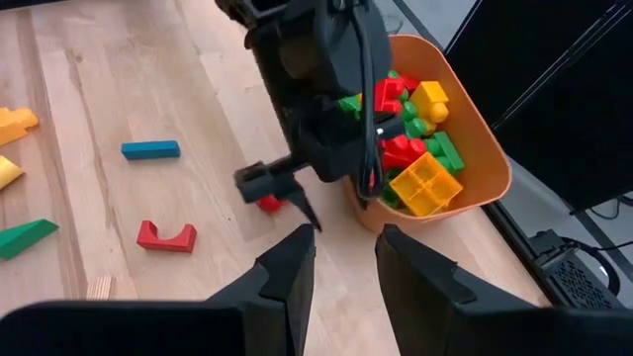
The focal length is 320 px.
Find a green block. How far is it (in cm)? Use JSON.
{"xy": [18, 237], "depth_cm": 36.6}
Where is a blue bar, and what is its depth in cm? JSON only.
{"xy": [152, 149], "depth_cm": 44.5}
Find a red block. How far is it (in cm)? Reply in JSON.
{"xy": [181, 243], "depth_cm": 38.8}
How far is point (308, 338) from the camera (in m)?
0.384
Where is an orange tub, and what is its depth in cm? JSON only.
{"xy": [485, 178], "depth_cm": 42.6}
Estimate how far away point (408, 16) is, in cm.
204.9
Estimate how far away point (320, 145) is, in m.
0.271
